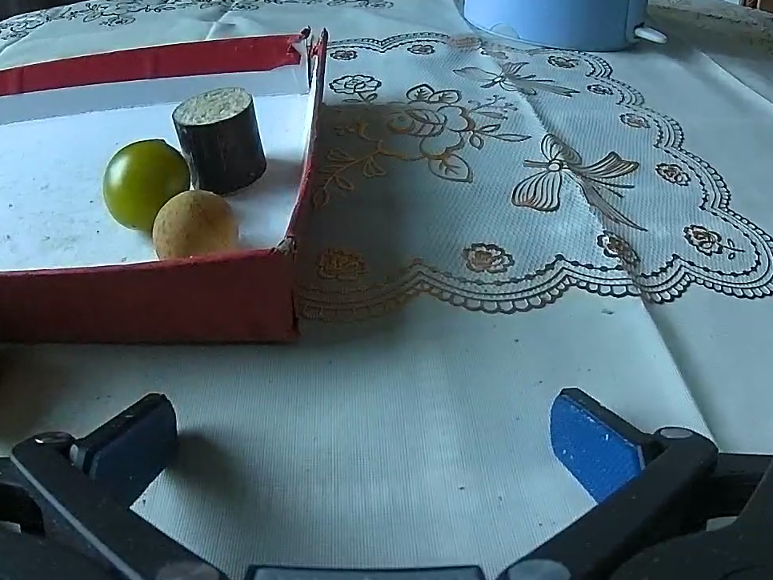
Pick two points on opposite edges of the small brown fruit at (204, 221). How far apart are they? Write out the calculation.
Real size ≈ 2.8 cm
Opposite edges: (153, 228), (235, 218)
Size in the image = √((235 - 153)² + (228 - 218)²) = 83 px
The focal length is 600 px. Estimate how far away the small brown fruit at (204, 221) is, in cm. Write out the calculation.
Distance from the camera = focal length · real size / size in the image = 600 · 2.8 / 83 = 20.2 cm
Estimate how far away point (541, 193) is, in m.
0.24
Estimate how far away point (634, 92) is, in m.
0.34
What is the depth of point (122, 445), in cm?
10.4
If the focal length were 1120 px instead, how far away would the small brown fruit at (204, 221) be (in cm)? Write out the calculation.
Distance from the camera = focal length · real size / size in the image = 1120 · 2.8 / 83 = 37.8 cm
